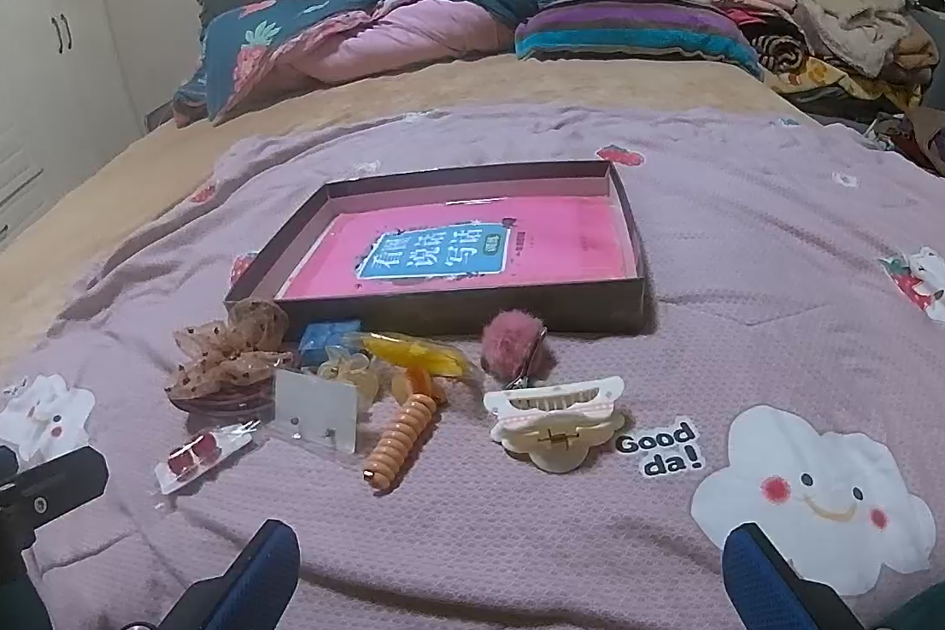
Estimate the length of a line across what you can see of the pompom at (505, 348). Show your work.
Real span ≈ 4.0 cm
Opposite edges: (480, 355), (545, 339)
Apparent span = √((545 - 480)² + (355 - 339)²) = 67 px
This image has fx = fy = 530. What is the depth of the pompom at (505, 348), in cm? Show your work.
Depth = focal length × real span / apparent span = 530 × 4.0 / 67 = 31.6 cm
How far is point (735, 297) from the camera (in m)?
0.350
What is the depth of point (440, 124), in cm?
70.9
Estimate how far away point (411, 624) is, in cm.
22.8
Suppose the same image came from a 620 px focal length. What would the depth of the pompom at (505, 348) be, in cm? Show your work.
Depth = focal length × real span / apparent span = 620 × 4.0 / 67 = 37.0 cm
